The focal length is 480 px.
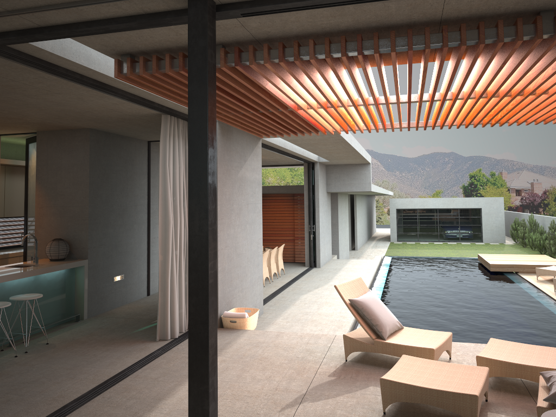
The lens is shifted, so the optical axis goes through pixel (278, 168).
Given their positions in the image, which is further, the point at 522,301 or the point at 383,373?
the point at 522,301

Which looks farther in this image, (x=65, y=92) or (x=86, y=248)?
(x=86, y=248)

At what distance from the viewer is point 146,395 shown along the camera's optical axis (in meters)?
4.47

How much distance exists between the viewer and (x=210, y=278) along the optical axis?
8.69ft

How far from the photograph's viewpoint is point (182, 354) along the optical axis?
566cm

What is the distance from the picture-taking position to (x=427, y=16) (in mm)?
3092

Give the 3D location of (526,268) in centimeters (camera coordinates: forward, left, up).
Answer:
(1314, -680, -275)

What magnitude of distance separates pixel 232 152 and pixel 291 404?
13.7 ft

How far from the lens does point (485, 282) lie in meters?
11.9

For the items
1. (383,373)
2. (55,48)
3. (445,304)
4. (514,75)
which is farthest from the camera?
(445,304)

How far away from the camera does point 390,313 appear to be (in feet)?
18.2

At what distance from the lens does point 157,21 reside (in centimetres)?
301

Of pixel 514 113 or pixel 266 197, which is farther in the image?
pixel 266 197

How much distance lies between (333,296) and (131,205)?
186 inches

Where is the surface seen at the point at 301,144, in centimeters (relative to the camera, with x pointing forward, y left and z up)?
(1012, -49, 51)

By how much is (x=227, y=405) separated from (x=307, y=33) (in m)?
3.22

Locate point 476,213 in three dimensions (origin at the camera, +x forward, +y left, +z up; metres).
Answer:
(29.77, -12.34, -2.78)

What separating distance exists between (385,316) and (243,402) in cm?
194

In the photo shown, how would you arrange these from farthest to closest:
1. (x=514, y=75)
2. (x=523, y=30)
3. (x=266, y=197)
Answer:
(x=266, y=197)
(x=514, y=75)
(x=523, y=30)

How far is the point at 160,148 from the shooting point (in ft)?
20.7

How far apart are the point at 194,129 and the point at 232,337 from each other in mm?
4384

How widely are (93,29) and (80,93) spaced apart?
2205 mm

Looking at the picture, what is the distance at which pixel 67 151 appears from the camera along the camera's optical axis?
25.1 feet
